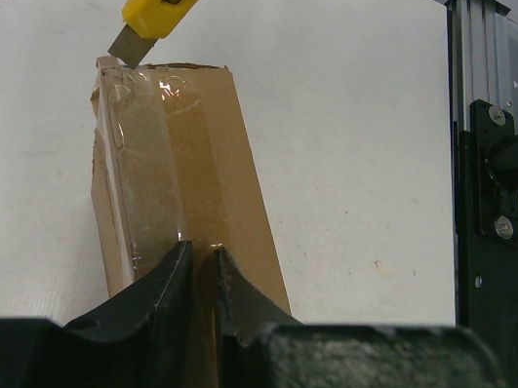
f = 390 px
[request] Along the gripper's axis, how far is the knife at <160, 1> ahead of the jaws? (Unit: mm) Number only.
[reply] 58
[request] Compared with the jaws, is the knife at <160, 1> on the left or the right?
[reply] left
